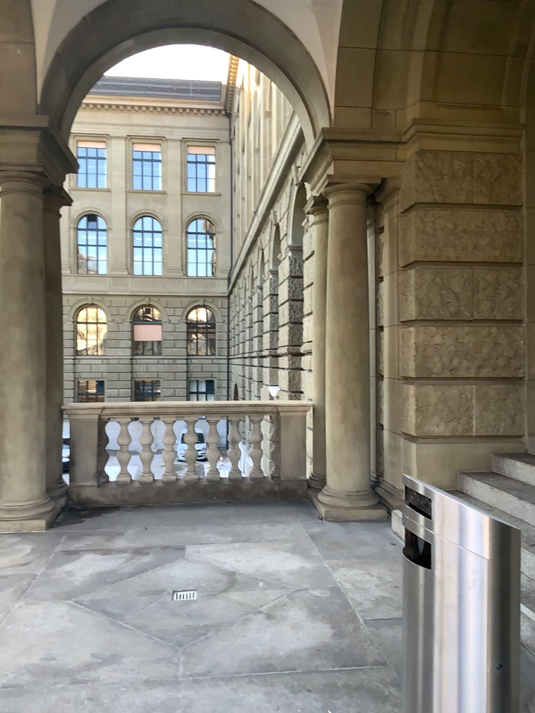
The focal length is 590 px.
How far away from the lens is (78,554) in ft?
14.2

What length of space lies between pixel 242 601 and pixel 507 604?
2022 mm

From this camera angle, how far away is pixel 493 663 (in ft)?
5.99

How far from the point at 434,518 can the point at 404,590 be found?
6.68ft

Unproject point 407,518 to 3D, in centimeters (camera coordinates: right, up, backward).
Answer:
(98, -119, -414)

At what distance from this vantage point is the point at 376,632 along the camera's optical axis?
10.2ft

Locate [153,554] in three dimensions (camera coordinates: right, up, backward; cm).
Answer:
(-83, -150, -433)

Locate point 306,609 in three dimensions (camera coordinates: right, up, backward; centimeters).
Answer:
(23, -149, -337)

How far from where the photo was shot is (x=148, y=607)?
11.2 feet

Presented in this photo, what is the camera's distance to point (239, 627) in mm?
3170

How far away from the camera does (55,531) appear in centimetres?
490

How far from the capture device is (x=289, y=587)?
3689 millimetres

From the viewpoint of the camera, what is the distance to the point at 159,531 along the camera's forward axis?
492 cm

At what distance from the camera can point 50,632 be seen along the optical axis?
10.2ft
